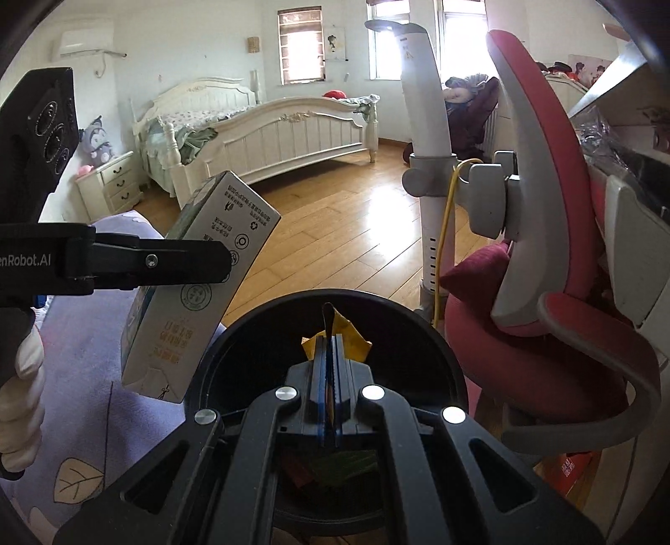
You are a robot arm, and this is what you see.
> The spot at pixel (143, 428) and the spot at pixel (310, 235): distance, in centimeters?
123.4 centimeters.
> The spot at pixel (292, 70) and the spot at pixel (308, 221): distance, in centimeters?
325.8 centimeters.
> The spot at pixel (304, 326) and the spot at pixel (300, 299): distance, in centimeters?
3.9 centimeters.
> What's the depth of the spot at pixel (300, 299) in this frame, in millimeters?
319 millimeters.
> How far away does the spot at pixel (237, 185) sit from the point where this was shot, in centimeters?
10.8 centimeters.
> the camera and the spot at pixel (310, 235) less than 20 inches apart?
No.
